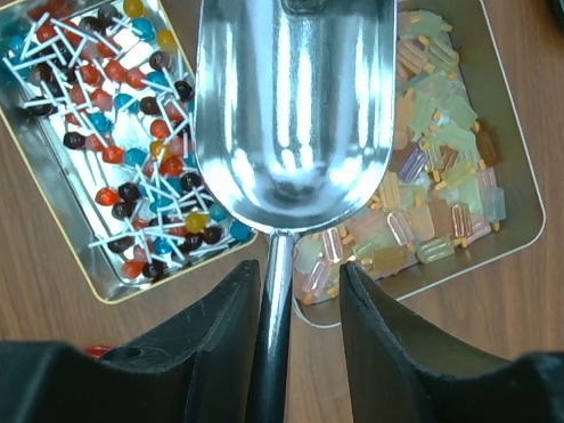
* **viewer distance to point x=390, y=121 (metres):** 0.133
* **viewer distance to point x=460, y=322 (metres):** 0.362
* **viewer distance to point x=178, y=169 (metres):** 0.321
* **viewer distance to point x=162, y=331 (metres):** 0.090
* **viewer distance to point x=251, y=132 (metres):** 0.137
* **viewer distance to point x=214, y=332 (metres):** 0.089
